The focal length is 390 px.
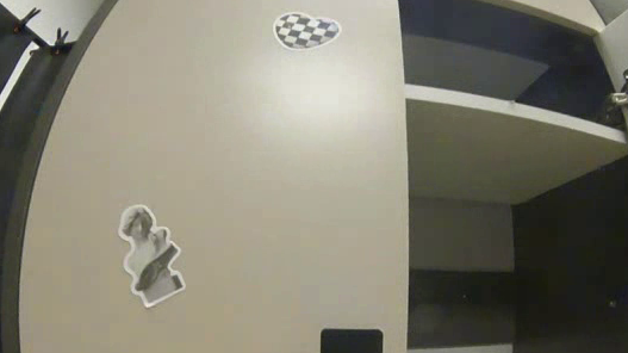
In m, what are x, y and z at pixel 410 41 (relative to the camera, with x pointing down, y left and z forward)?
(-0.185, -0.105, 0.414)

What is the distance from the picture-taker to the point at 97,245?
20.0 cm

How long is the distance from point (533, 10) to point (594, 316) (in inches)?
15.18

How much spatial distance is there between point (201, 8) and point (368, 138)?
0.19 m

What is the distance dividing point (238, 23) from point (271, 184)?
0.15m

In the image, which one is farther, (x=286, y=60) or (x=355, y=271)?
(x=286, y=60)

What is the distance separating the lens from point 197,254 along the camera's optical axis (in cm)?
20.1

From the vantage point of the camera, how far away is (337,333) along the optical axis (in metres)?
0.16

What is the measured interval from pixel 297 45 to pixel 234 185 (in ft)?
0.41

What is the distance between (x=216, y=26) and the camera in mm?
266

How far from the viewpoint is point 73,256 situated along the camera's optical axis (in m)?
0.20

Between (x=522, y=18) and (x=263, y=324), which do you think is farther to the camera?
(x=522, y=18)

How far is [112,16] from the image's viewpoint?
0.27m

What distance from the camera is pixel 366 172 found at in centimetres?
22.1

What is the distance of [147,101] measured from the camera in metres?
0.24

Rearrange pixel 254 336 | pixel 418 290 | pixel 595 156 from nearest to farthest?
pixel 254 336 → pixel 595 156 → pixel 418 290

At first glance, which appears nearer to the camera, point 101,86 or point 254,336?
point 254,336

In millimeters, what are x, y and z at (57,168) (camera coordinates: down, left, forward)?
(-17, 172, 217)

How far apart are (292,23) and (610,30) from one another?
332 millimetres

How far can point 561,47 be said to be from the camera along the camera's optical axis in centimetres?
36.2

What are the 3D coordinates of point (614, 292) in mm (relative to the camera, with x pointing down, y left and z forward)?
(116, -306, 283)

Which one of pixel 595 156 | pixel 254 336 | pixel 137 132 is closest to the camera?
pixel 254 336

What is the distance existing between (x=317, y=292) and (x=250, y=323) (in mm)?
41
